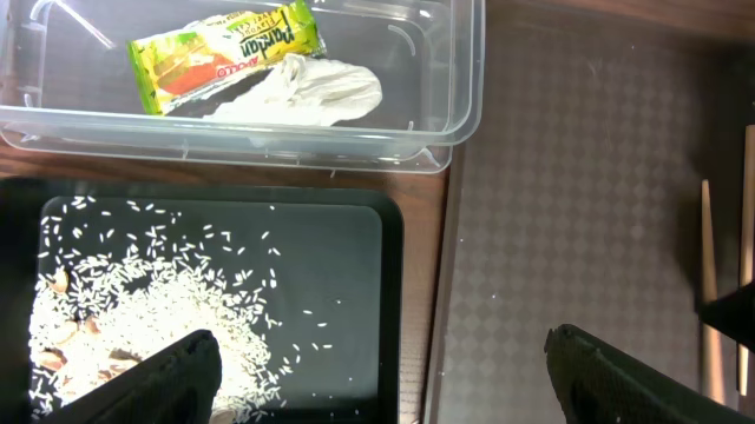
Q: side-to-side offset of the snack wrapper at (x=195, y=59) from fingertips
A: 5.2 in left.
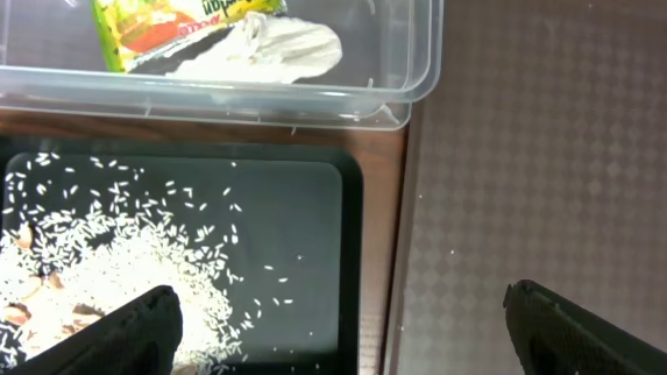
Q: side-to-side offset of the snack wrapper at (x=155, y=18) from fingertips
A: 5.3 in left.
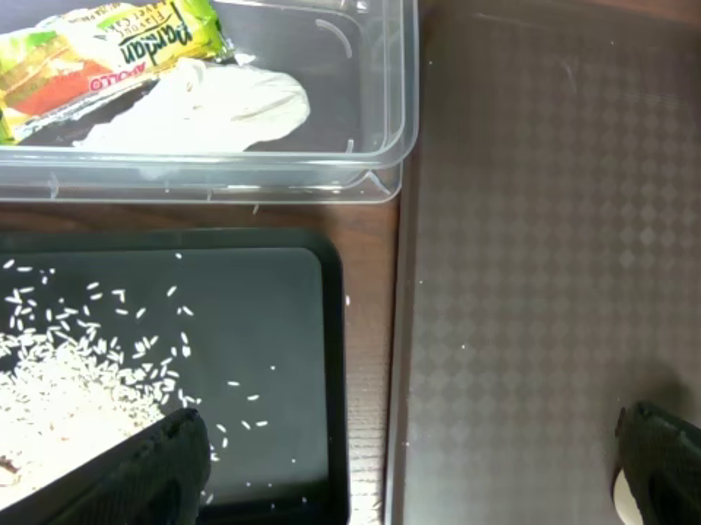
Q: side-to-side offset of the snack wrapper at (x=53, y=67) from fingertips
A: 7.7 in left.
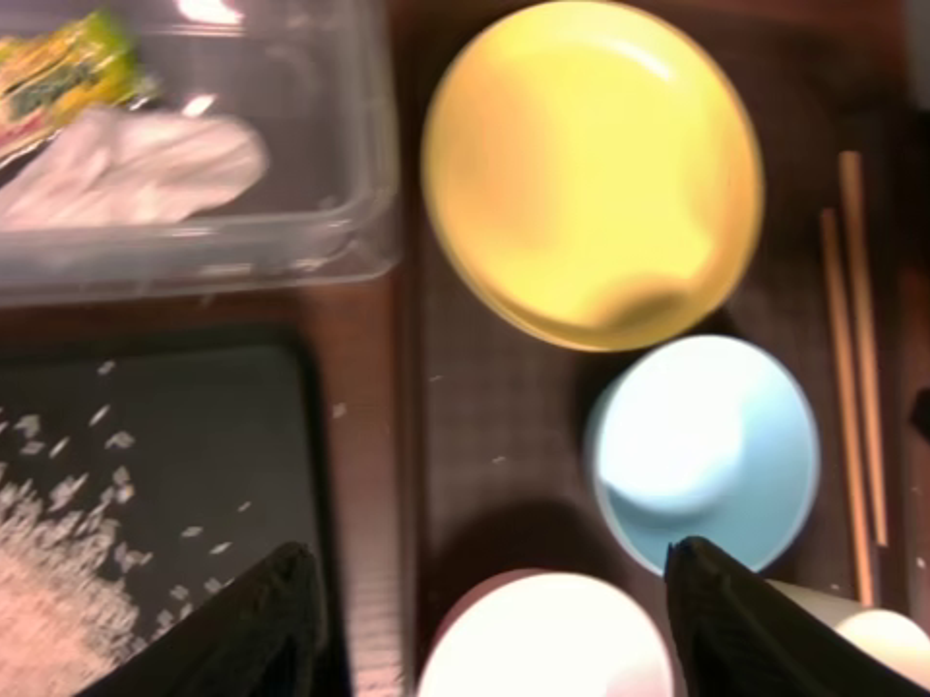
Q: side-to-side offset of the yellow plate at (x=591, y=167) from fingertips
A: 2.2 in right.
